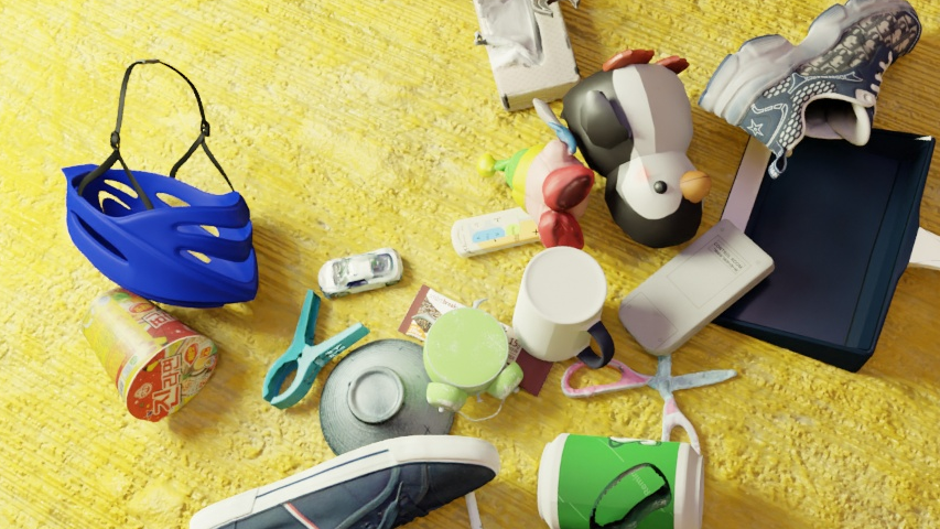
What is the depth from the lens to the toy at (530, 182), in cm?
100.7
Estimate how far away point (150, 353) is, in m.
0.95
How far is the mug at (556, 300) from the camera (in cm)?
96.0
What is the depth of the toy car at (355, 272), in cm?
103.9
